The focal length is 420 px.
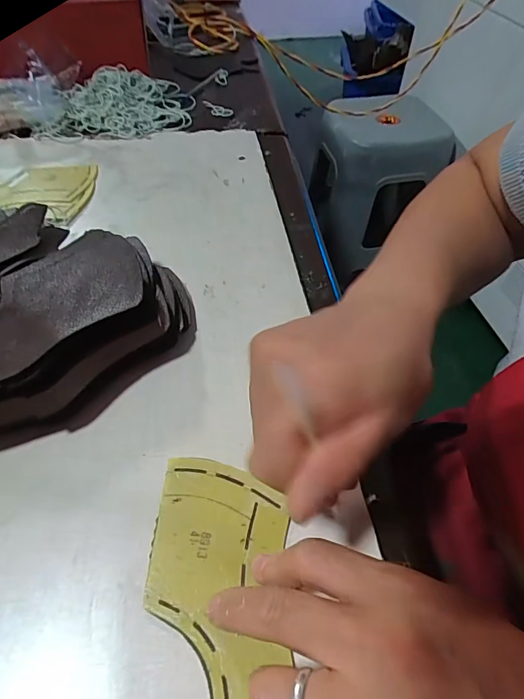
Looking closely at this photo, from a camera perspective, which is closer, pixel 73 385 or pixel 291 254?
pixel 73 385

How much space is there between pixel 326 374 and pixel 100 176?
390mm

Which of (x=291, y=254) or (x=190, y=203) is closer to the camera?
(x=291, y=254)

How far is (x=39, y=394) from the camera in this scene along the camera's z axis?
25.6 cm

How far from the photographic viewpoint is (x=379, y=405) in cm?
17.6

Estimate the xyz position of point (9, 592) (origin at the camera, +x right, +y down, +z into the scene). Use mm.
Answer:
(-125, 121, 210)

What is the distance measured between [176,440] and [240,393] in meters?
0.05

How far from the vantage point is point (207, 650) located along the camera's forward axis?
0.645ft

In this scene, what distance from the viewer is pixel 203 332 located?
0.32 metres

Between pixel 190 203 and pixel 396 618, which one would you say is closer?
pixel 396 618

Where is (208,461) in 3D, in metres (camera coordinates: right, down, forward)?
(-0.031, 0.066, 0.250)

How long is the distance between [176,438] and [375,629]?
0.503 feet

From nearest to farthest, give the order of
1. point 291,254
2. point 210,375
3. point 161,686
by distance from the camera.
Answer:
point 161,686, point 210,375, point 291,254

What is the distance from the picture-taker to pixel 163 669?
193 mm

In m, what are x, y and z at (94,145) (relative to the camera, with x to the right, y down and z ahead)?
(-0.192, -0.233, 0.485)

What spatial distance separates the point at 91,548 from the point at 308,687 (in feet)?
0.43

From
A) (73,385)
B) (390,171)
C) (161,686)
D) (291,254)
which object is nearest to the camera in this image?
(161,686)

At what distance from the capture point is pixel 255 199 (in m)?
0.42

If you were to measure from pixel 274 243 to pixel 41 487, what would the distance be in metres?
0.26

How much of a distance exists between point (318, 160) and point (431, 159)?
36.3cm

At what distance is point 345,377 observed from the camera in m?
0.17

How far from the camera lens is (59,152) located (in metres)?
0.48

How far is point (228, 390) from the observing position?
290 mm
